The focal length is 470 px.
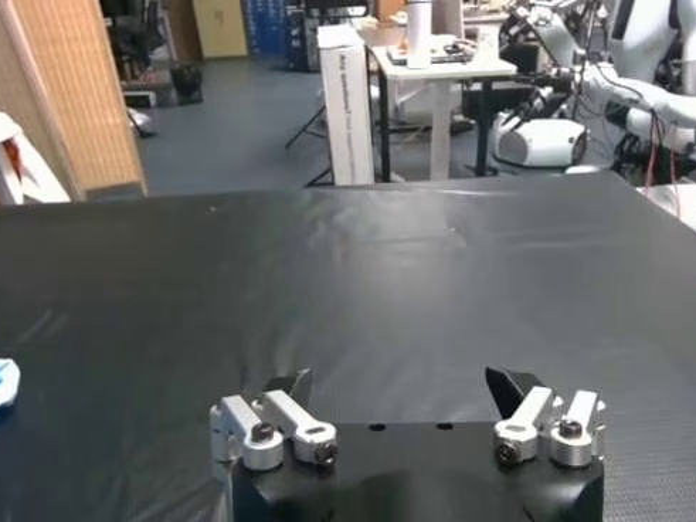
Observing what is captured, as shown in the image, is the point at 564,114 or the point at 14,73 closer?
the point at 14,73

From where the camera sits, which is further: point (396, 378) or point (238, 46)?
point (238, 46)

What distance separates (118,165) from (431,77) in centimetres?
194.6

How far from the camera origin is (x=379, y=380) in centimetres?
32.1

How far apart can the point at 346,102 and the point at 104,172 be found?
5.951 ft

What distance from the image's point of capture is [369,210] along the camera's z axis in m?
0.544

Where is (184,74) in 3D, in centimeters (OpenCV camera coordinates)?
(-163.4, -187.5, 482.6)

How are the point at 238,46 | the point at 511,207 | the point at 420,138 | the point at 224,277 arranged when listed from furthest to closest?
the point at 238,46
the point at 420,138
the point at 511,207
the point at 224,277

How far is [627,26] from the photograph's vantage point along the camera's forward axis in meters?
1.559

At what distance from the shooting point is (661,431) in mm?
265

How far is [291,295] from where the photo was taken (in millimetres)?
414

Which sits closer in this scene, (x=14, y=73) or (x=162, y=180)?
(x=14, y=73)

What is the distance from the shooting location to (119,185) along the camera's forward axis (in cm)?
265.7

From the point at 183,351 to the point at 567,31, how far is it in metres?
2.684

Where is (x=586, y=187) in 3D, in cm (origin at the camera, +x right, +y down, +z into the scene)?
(29.7, -9.1, 56.1)

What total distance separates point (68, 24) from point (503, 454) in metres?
2.627

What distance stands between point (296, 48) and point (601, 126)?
14.210 feet

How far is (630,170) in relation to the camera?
1.856 meters

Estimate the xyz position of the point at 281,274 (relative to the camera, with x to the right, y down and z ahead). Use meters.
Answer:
(-0.062, 0.013, 0.444)

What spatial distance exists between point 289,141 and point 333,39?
2282mm

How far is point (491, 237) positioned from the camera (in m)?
0.475

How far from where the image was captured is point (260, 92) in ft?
16.392

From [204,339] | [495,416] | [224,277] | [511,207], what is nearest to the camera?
[495,416]
